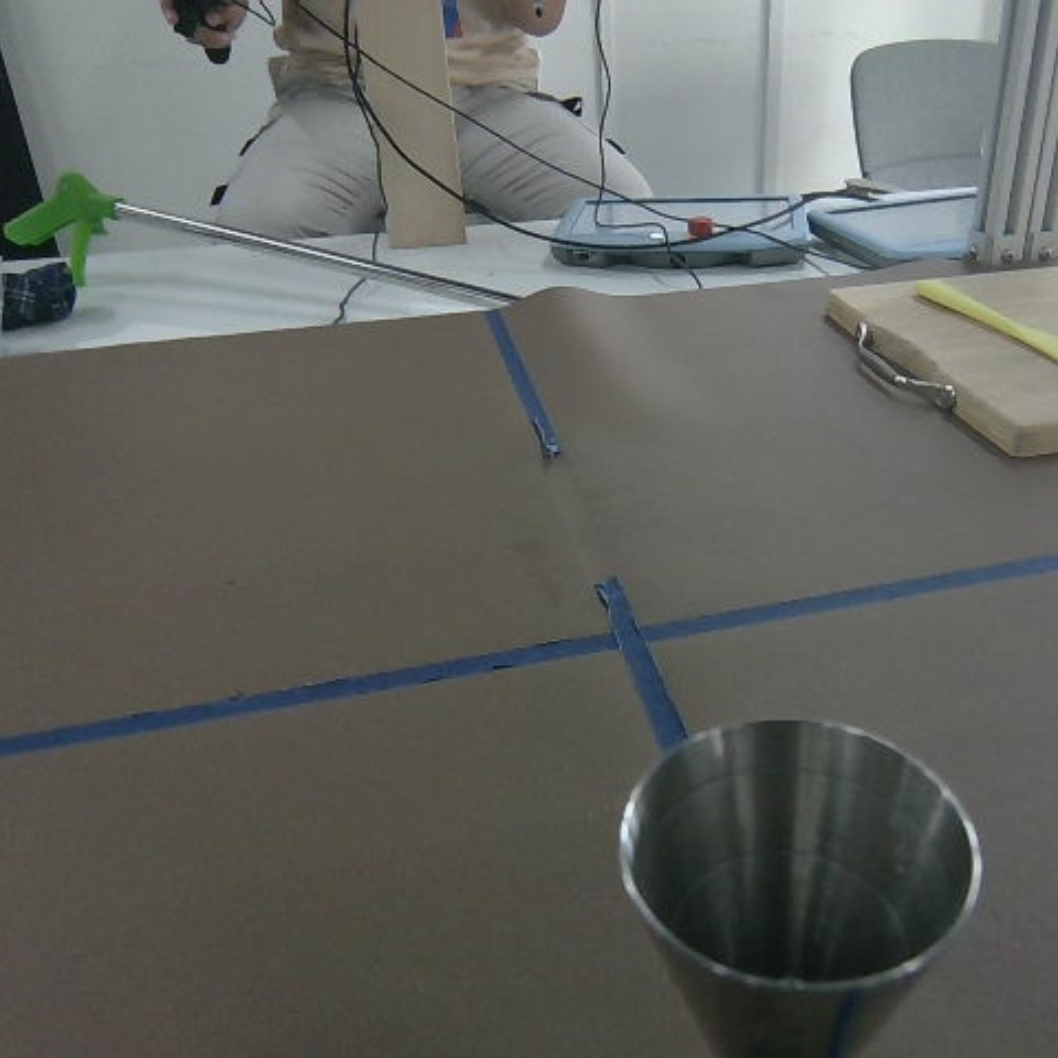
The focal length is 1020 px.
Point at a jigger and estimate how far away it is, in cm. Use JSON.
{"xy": [799, 860], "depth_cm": 16.3}
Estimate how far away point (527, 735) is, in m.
0.327
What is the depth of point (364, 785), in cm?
30.9
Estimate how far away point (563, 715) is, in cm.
33.5
